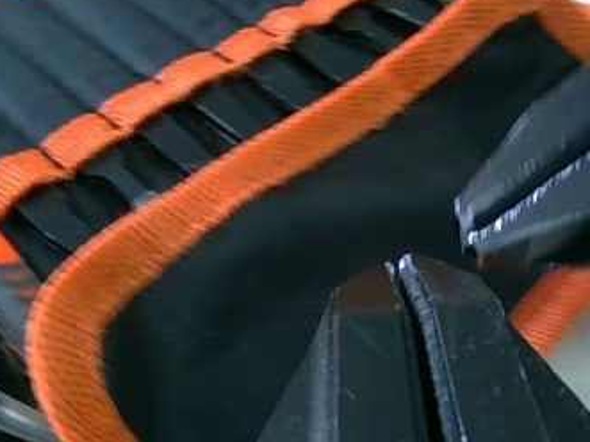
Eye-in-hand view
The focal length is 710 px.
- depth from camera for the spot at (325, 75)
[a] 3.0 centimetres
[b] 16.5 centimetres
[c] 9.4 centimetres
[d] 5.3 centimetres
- b
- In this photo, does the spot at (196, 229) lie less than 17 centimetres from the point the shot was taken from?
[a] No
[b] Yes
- b
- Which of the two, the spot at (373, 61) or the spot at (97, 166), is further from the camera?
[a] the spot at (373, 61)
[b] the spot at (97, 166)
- a
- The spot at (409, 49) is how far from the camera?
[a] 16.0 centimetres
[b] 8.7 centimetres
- a
